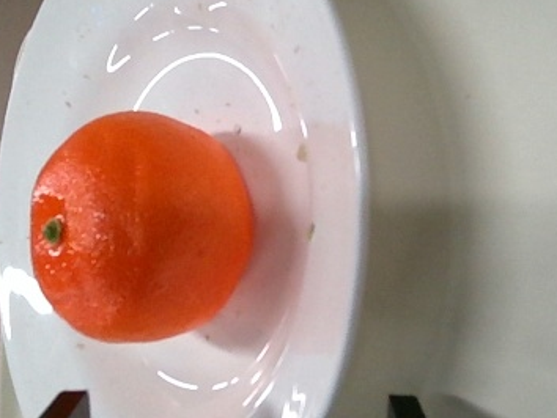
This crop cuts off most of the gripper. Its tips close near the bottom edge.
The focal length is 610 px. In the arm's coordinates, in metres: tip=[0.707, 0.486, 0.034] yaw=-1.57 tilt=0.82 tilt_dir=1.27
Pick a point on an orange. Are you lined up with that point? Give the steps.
Orange: at (139, 228)
Going straight down, the gripper lands at: (270, 410)
Offset right in the picture ≈ -0.011 m
Offset up in the picture ≈ 0.050 m
Picture right, in the arm's axes = (cos(yaw), sin(yaw)) = (cos(-1.57), sin(-1.57)) = (0.001, -1.000)
Picture up, in the arm's axes = (-sin(yaw), cos(yaw)) = (1.000, 0.001)
Move = offset right × picture right + offset up × picture up = -0.011 × (0.001, -1.000) + 0.050 × (1.000, 0.001) = (0.050, 0.011) m
Goal = tip + move = (0.707, 0.486) + (0.050, 0.011) = (0.757, 0.497) m
Length of the move = √(0.050² + 0.011²) = 0.051 m
Lined up (within 0.02 m)? 0.051 ≥ 0.02, so no
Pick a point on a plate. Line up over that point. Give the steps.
Plate: at (249, 5)
Going straight down, the gripper lands at: (270, 410)
Offset right in the picture ≈ -0.005 m
Offset up in the picture ≈ 0.119 m
Picture right, in the arm's axes = (cos(yaw), sin(yaw)) = (cos(-1.57), sin(-1.57)) = (0.001, -1.000)
Picture up, in the arm's axes = (-sin(yaw), cos(yaw)) = (1.000, 0.001)
Move = offset right × picture right + offset up × picture up = -0.005 × (0.001, -1.000) + 0.119 × (1.000, 0.001) = (0.119, 0.005) m
Goal = tip + move = (0.707, 0.486) + (0.119, 0.005) = (0.826, 0.491) m
Length of the move = √(0.119² + 0.005²) = 0.119 m
Lined up to begin with (within 0.02 m)? 0.119 ≥ 0.02, so no
